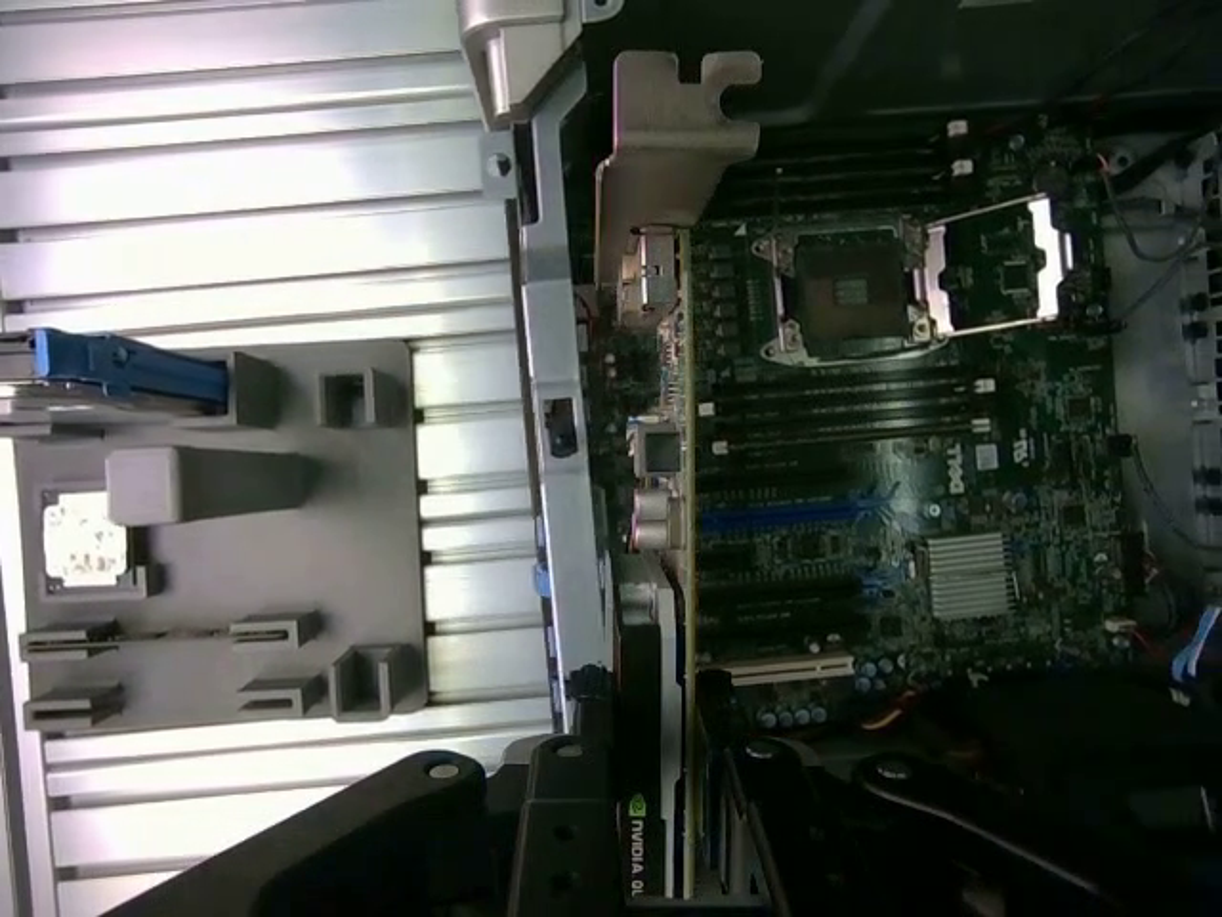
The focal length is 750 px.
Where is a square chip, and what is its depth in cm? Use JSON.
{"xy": [850, 287], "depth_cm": 40.3}
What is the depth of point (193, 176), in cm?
41.9
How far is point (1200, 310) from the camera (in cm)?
42.2
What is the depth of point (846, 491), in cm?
40.5
